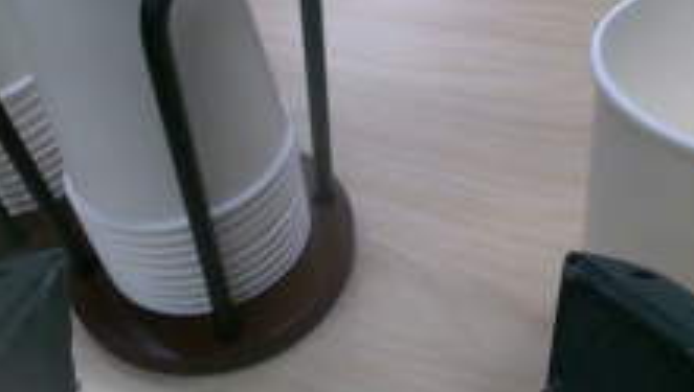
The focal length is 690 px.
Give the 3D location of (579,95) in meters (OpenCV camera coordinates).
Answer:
(0.094, -0.041, 0.302)

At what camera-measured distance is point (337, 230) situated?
0.243 m

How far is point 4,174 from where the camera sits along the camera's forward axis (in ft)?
0.808

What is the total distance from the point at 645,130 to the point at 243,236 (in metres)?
0.110

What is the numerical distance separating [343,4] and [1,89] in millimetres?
199

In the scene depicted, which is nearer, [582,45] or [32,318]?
[32,318]

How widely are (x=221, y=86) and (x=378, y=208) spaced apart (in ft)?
0.333

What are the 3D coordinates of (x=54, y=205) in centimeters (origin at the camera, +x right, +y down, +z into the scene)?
(-9.5, 0.3, 21.3)

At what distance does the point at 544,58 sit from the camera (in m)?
0.323

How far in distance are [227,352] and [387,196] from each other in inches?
3.70

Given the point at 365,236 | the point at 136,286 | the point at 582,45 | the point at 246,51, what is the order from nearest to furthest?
the point at 246,51
the point at 136,286
the point at 365,236
the point at 582,45

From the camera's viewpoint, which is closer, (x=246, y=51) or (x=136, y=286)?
(x=246, y=51)

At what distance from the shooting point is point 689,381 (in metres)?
0.075

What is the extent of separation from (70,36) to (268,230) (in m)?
0.085

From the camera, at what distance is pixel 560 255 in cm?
24.2

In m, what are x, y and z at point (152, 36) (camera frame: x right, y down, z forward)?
(-0.041, -0.034, 0.143)

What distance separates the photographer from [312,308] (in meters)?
0.221

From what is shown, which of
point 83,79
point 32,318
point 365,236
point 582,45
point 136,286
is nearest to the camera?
point 32,318

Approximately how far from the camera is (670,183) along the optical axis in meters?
0.156

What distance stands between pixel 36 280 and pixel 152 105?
0.092m

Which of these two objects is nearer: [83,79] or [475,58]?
[83,79]

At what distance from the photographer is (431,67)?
327 mm

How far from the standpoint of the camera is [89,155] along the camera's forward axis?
17.9 centimetres
